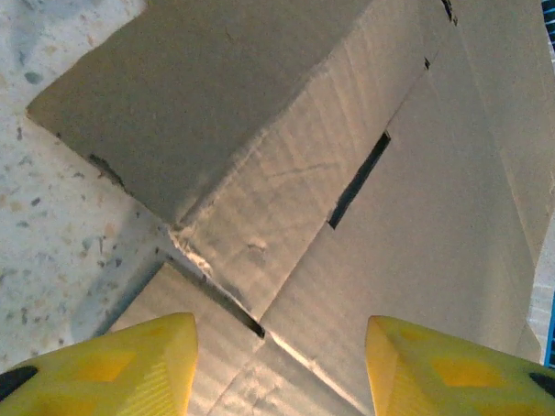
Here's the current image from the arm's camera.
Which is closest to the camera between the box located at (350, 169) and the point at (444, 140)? box located at (350, 169)
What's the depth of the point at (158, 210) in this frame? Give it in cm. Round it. 10
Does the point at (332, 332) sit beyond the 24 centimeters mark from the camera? No.
